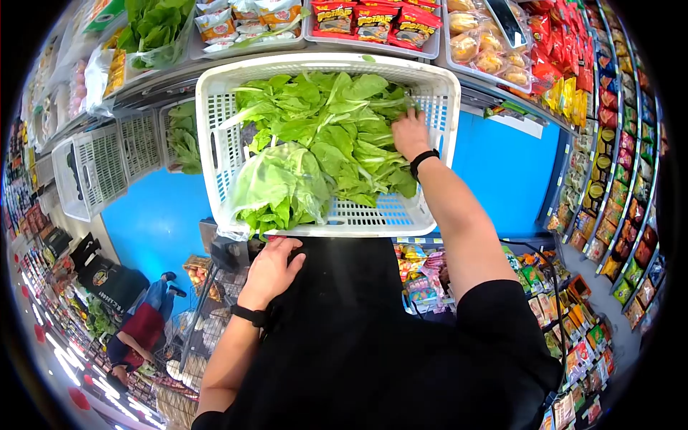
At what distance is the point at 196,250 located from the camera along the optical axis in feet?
5.70

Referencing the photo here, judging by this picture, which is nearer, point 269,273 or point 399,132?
point 269,273

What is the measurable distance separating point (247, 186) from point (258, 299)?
0.31m

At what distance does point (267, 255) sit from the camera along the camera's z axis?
1.361 ft

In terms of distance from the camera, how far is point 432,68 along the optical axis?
36.9 centimetres

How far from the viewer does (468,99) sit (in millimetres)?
914

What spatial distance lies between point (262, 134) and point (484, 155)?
1.56 meters

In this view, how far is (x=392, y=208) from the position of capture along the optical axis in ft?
2.17

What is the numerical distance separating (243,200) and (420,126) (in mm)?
500

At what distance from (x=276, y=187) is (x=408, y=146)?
34.4 cm

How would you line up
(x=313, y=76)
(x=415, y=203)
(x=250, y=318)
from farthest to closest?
(x=415, y=203)
(x=313, y=76)
(x=250, y=318)

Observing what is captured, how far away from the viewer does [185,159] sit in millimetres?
1025

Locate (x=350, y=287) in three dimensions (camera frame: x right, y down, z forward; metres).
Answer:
(0.024, 0.172, 0.444)

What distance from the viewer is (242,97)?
1.913 ft

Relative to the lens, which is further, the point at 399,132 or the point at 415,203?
the point at 415,203

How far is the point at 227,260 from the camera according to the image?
56.70 inches

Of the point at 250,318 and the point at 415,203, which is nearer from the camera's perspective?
the point at 250,318

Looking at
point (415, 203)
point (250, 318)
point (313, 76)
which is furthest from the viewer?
point (415, 203)

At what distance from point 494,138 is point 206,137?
1.73m

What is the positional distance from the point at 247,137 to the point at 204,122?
0.682 ft

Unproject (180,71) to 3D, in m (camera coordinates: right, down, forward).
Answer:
(-0.623, -0.530, 0.574)

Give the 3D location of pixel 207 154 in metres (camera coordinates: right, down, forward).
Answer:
(-0.323, -0.128, 0.461)

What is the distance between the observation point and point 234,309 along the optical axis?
1.194 feet
